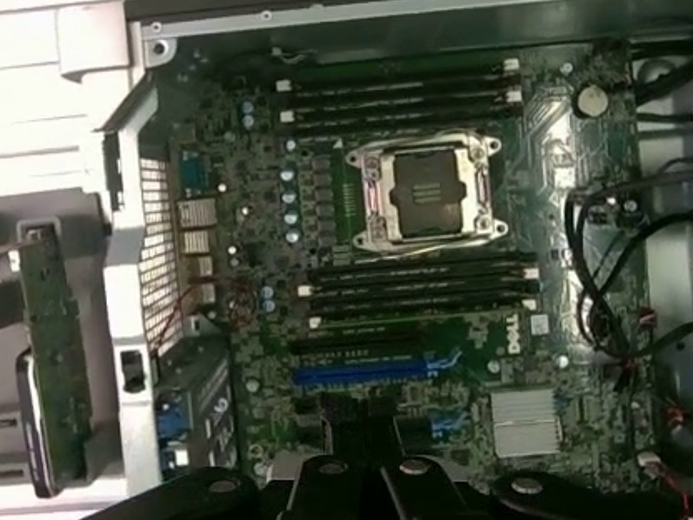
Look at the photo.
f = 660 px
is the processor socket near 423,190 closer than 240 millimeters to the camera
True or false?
false
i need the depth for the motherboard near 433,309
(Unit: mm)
Roughly 449 millimeters from the viewpoint.
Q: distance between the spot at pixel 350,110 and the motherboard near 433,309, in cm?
The distance is about 14.5 centimeters.
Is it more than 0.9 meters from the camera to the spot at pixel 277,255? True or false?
false
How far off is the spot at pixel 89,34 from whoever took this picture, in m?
I'd estimate 0.288 meters.
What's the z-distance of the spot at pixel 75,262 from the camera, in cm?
46.1 centimeters.
